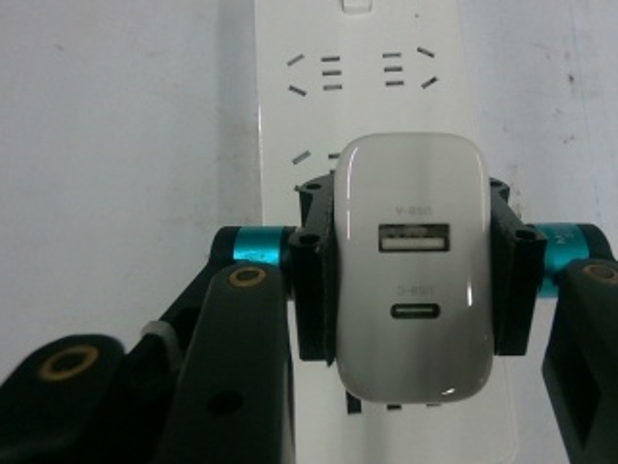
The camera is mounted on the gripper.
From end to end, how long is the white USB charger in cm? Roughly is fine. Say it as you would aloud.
Six centimetres
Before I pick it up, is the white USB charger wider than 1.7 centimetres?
Yes
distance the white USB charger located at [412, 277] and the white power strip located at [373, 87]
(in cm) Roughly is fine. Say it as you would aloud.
Ten centimetres
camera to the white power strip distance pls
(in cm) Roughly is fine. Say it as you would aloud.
Seventeen centimetres
